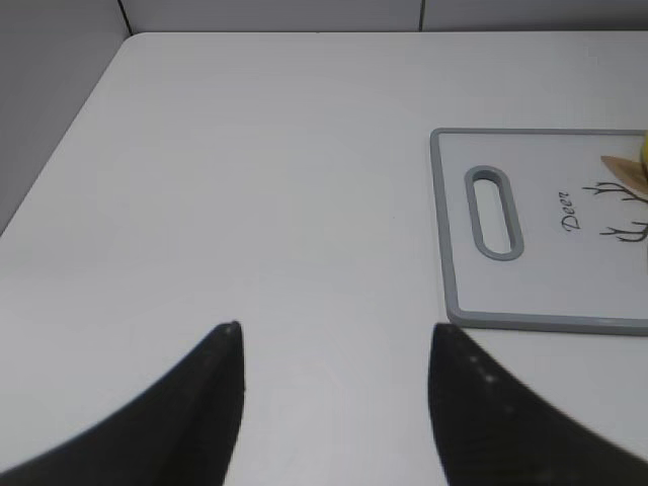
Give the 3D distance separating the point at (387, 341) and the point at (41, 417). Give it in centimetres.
A straight line from the point at (387, 341) to the point at (41, 417) would be 24.8 cm long.
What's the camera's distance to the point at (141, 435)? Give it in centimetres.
Measured from the camera, the point at (141, 435) is 7.3 cm away.
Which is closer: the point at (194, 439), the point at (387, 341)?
The nearer to the camera, of the point at (194, 439) and the point at (387, 341), is the point at (194, 439).
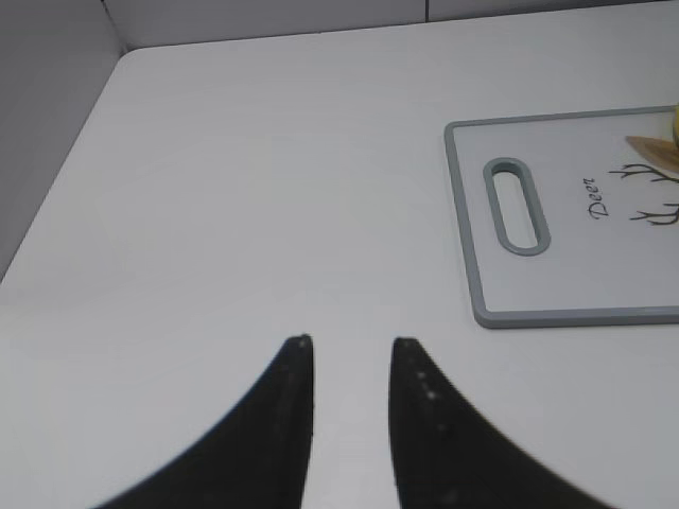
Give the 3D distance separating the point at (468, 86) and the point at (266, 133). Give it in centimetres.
A straight line from the point at (468, 86) to the point at (266, 133) would be 22.2 cm long.
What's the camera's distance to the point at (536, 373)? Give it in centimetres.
Measured from the camera, the point at (536, 373) is 35.2 cm away.
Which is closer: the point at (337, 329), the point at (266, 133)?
The nearer to the camera, of the point at (337, 329) and the point at (266, 133), is the point at (337, 329).
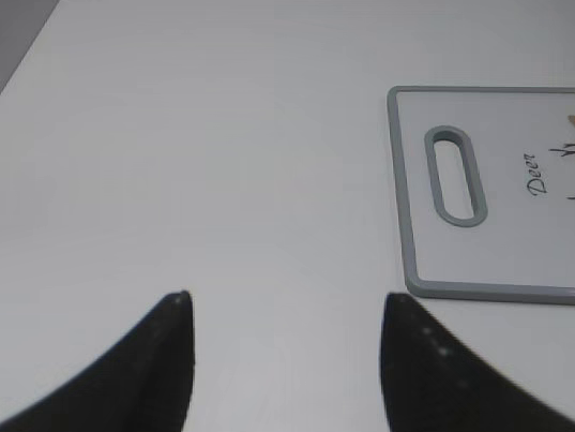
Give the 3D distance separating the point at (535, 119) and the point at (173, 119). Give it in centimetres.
A straight line from the point at (535, 119) to the point at (173, 119) would be 33.6 cm long.
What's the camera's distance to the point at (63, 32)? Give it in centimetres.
Measured from the camera, the point at (63, 32) is 60.4 cm away.
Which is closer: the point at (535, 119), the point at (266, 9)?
The nearer to the camera, of the point at (535, 119) and the point at (266, 9), is the point at (535, 119).
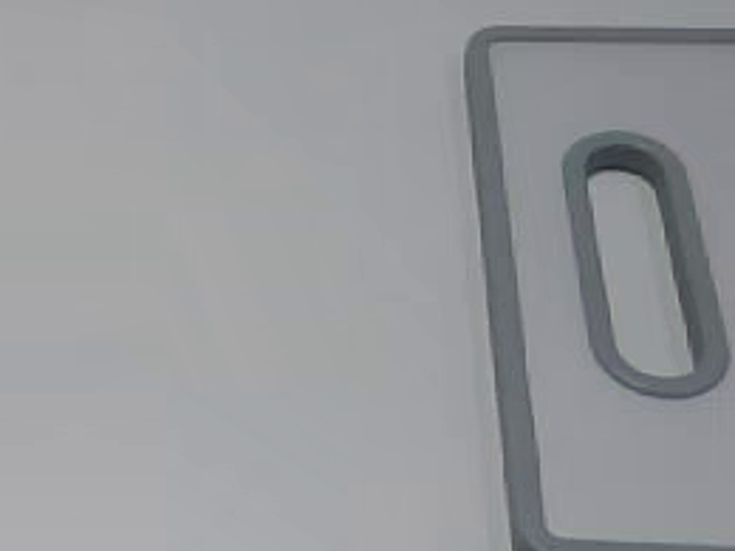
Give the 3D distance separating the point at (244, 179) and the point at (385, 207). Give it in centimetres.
A straight line from the point at (244, 179) to the point at (385, 207) would be 5.0 cm long.
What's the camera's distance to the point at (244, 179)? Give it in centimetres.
Measured from the camera, the point at (244, 179) is 48.2 cm away.
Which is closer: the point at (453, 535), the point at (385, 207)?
The nearer to the camera, of the point at (453, 535) and the point at (385, 207), is the point at (453, 535).
